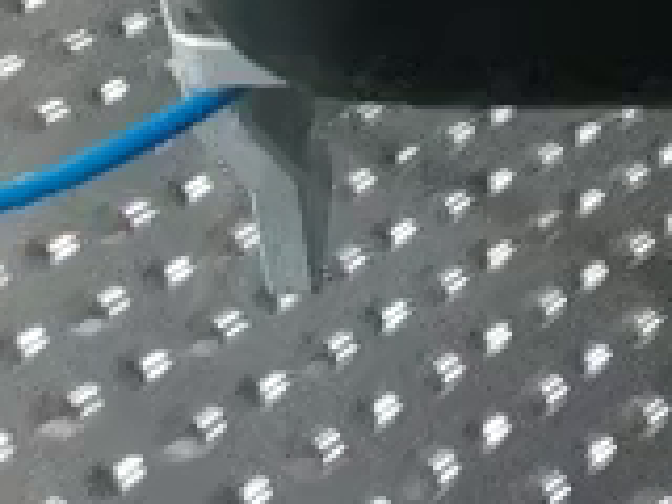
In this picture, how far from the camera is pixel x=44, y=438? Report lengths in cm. Approximately 21 centimetres.
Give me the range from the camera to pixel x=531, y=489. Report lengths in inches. Roughly 9 inches.
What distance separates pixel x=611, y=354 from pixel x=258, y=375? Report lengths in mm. roughly 68 millimetres
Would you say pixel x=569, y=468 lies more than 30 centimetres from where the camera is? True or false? false
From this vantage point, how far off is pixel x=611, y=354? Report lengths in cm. Pixel x=611, y=354 sits about 24 centimetres away.
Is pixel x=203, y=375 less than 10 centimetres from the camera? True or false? false
